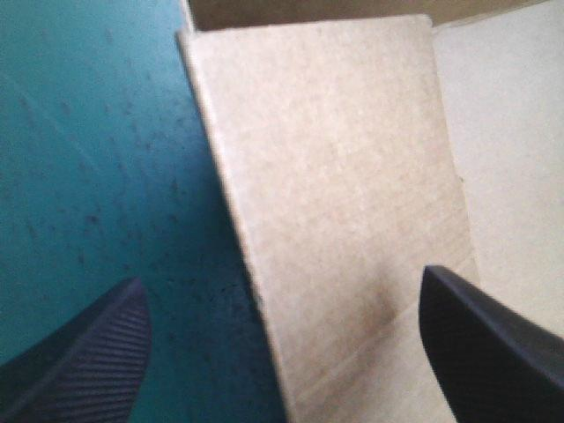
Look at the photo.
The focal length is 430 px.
Question: To point the jaws dead-on at the box @ (384, 147), how much should they move horizontally and vertically in the gripper's frame? Use metres. Just the number. Use signs: + is right and down.
Answer: 0.031, -0.037

Question: Along the approach vector, what's the offset from the TCP to the box @ (384, 147)? Use metres. Just the number.
Answer: 0.026

